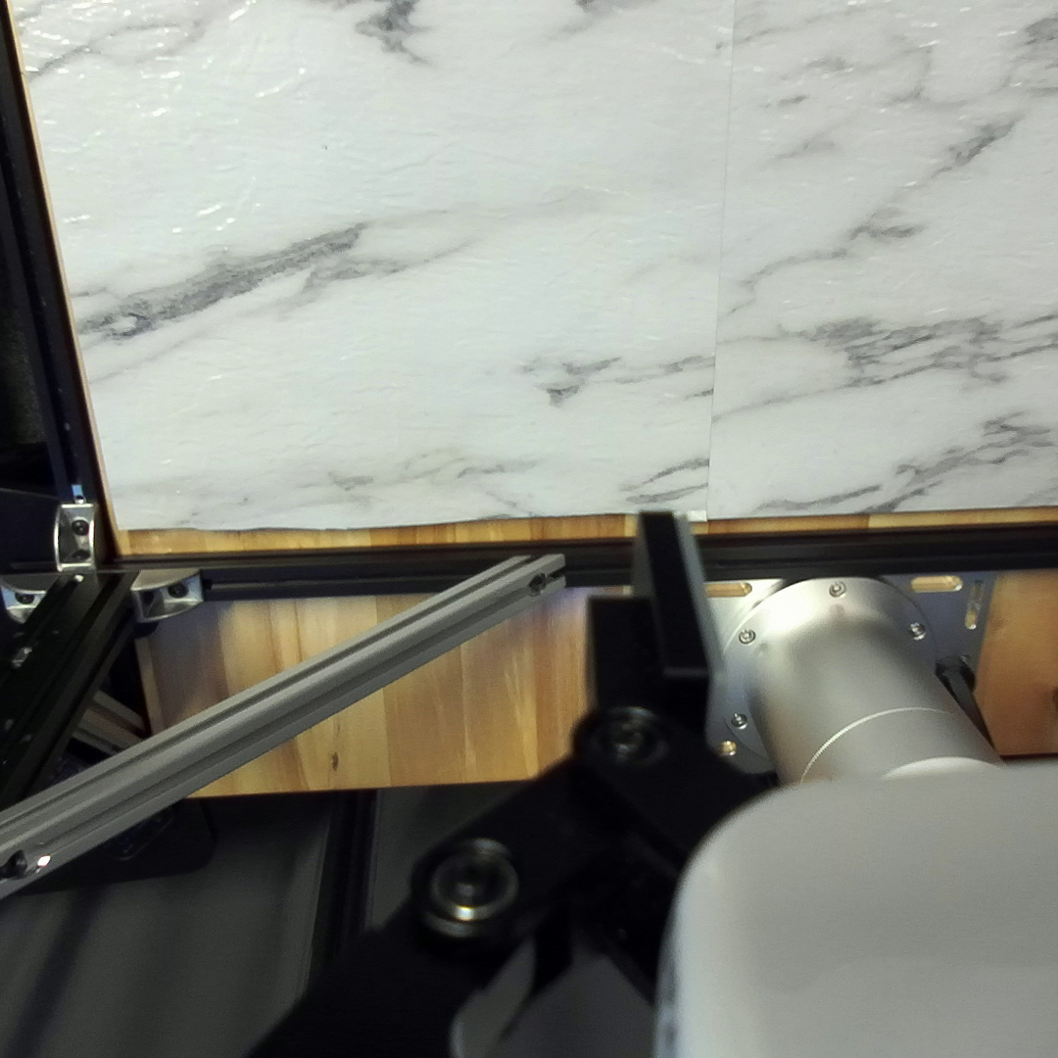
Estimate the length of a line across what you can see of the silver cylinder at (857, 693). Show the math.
True size ~ 9.0 cm
Opposite edges: (765, 746), (921, 658)
Size in pixels = sqrt((921 - 765)**2 + (746 - 658)**2) = 179 px
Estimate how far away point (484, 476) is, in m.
0.533
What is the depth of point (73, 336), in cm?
48.8
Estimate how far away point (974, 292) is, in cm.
51.1
